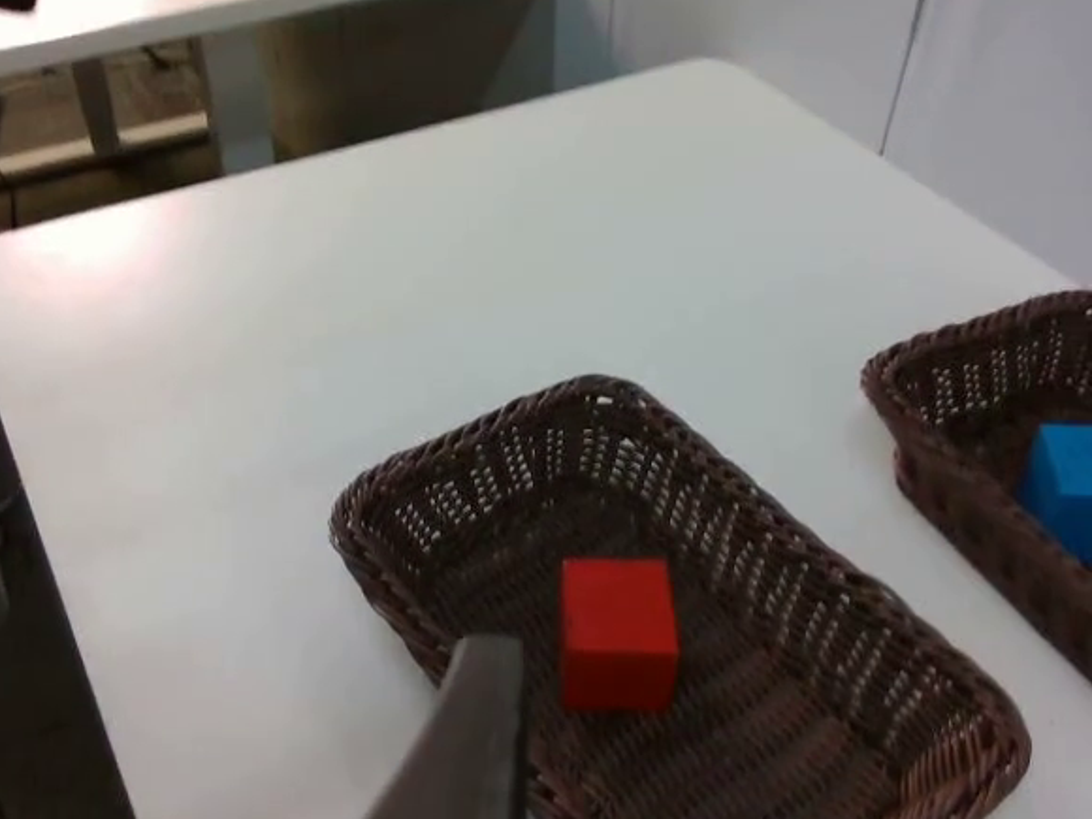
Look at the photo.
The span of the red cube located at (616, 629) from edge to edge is 5.1 cm.
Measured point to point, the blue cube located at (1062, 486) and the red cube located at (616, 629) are 24.2 cm apart.
